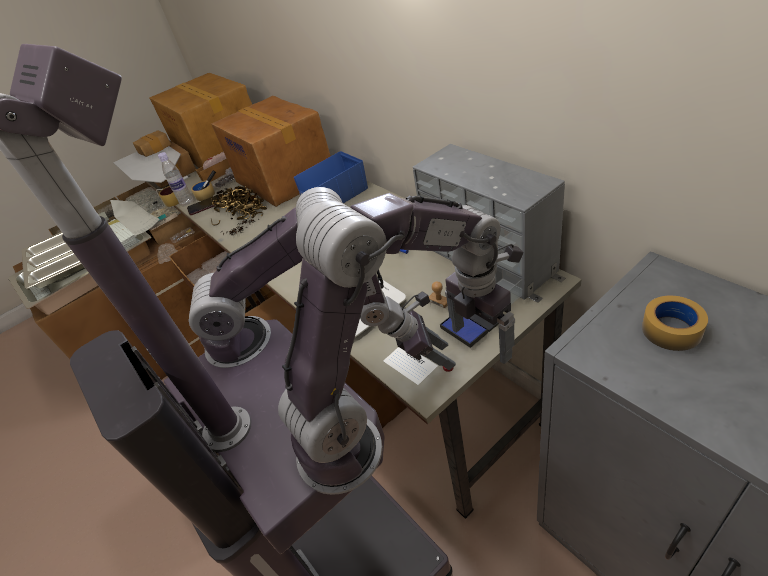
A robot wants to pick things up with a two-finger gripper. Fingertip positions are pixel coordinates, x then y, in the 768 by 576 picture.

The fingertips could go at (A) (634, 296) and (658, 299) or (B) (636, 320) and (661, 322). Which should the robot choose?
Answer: B

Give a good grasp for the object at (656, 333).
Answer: [[633, 318], [665, 322]]

